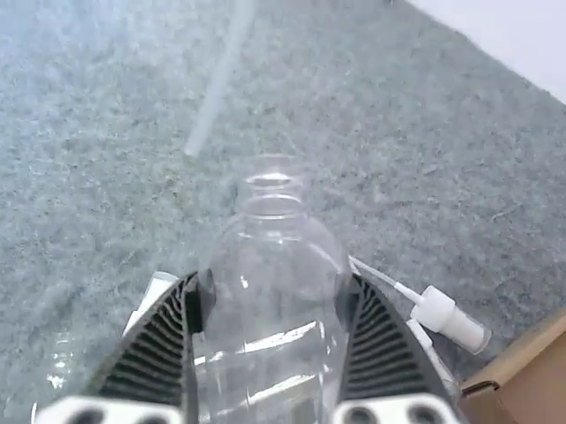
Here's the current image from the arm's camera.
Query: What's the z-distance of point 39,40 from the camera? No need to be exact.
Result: ~15 inches
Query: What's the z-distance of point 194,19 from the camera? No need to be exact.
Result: ~16 inches
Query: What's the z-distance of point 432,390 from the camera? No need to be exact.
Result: ~3 inches
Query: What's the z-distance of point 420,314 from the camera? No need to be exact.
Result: ~10 inches
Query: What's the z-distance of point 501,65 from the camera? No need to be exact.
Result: ~16 inches
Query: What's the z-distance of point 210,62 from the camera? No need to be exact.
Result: ~15 inches
